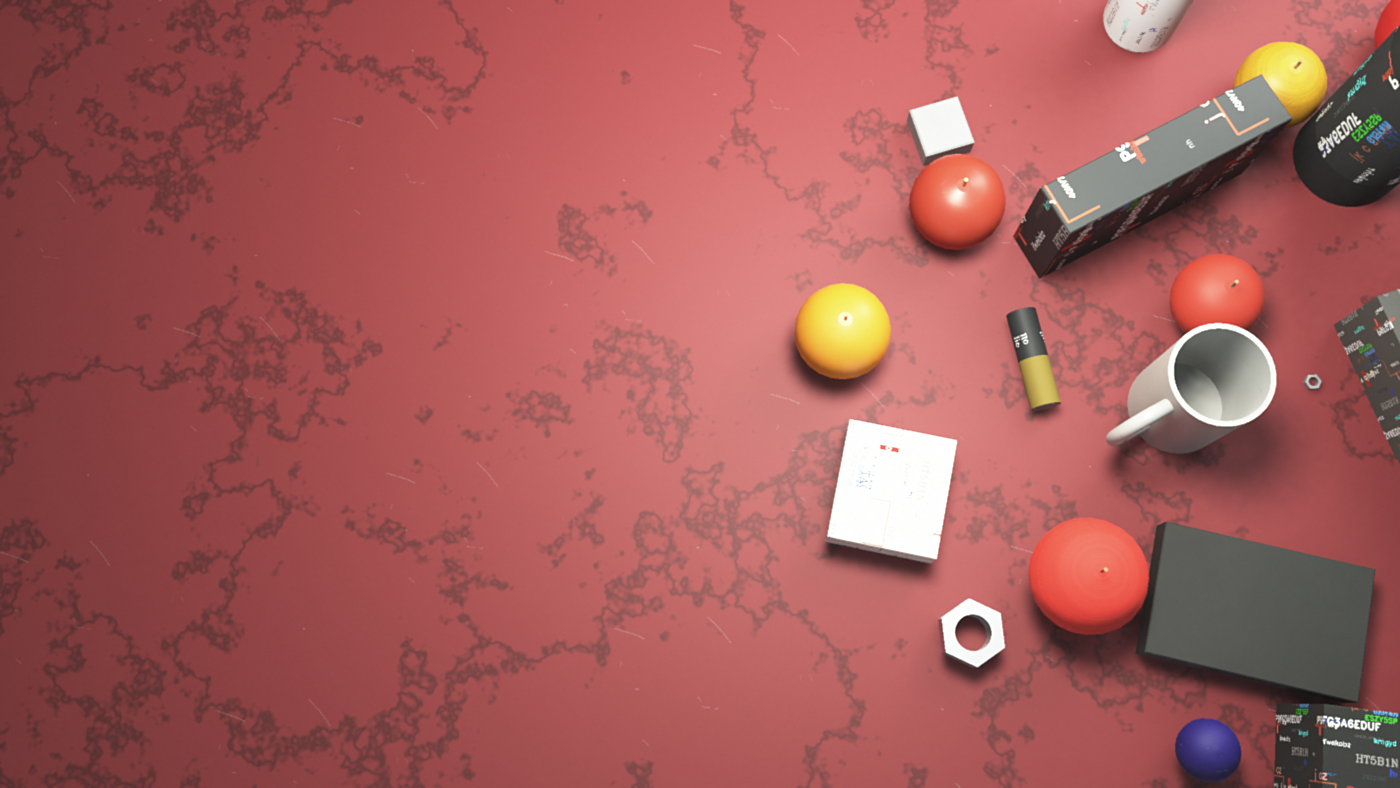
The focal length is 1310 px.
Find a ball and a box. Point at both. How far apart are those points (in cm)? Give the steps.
Ball: at (1208, 750), depth ≈ 82.5 cm
Box: at (1256, 612), depth ≈ 85.9 cm
Gap in the image plane ≈ 9.2 cm
Depth gap = 85.9 - 82.5 = 3.4 cm
Total distance = √(gap in the image plane² + depth gap²) = √(9.2² + 3.4²) = 9.8 cm
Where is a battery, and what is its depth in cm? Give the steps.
Location: (1033, 359)
Opposite edges: (1020, 309), (1046, 408)
Size in pixels = √((1046 - 1020)² + (408 - 309)²) = 102 px
Actual size ≈ 7.1 cm
Distance from the camera = focal length · actual size / size in pixels = 1310 · 7.1 / 102 = 91.2 cm
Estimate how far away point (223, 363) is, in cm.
95.0
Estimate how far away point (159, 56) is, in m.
1.01
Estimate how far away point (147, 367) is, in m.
0.95
